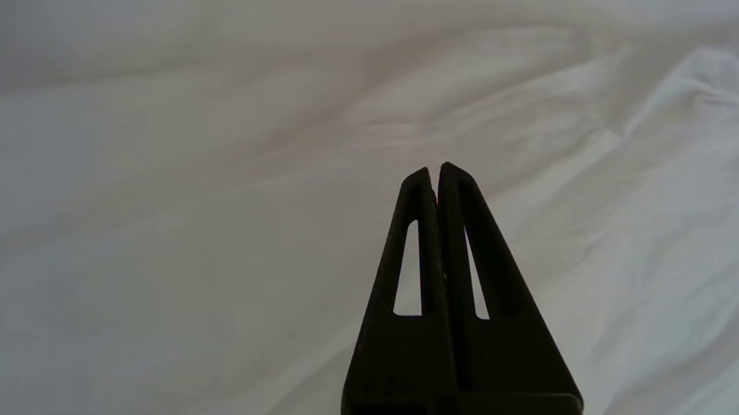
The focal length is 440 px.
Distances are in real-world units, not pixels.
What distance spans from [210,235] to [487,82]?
20.8cm

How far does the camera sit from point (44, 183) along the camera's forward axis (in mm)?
217

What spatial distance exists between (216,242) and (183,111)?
0.071m

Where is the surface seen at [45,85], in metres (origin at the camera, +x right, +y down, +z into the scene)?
(-0.158, -0.060, 0.225)

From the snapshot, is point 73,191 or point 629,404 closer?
point 73,191

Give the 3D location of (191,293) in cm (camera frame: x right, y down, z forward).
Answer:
(-8.6, 4.2, 22.2)

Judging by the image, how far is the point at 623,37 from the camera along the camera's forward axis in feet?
1.187

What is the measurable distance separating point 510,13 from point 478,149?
11.1cm

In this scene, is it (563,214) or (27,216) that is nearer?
(27,216)

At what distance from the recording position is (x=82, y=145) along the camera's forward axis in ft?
0.732

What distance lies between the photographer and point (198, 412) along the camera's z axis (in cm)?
21.7

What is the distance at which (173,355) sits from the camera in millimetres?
217

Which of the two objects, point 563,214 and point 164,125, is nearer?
point 164,125

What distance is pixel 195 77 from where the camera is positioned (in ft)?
0.791

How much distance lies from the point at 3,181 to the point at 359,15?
206 millimetres

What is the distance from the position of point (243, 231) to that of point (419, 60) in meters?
0.157

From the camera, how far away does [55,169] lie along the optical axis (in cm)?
21.9

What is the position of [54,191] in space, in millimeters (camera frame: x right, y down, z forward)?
(-148, -8, 217)

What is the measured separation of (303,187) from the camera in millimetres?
249

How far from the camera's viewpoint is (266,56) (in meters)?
0.254

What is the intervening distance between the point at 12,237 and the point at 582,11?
1.315ft
